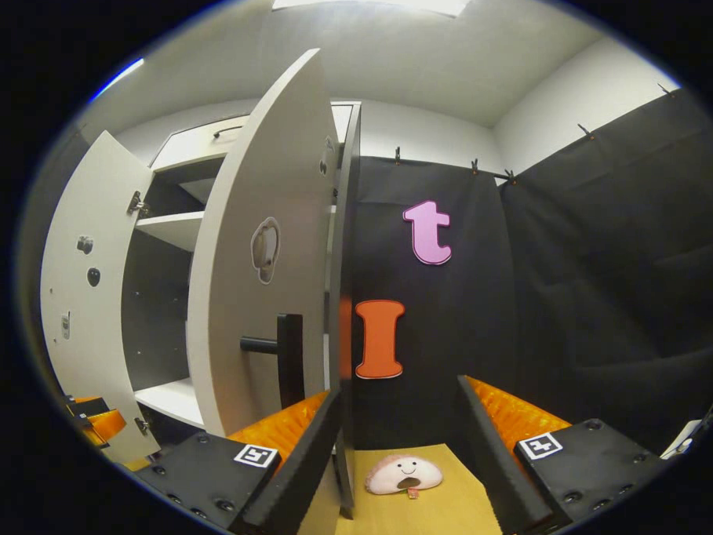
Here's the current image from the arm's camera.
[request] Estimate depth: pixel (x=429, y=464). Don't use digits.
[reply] Five hundred eleven millimetres.
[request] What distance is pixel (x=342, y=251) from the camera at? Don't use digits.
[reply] Three hundred twenty-nine millimetres.
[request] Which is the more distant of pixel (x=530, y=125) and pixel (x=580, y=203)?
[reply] Pixel (x=530, y=125).
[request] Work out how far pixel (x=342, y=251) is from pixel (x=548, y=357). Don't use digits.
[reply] Seven hundred fifty-two millimetres.
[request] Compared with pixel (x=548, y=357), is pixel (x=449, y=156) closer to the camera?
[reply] No.
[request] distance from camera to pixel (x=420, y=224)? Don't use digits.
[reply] Eight hundred three millimetres.
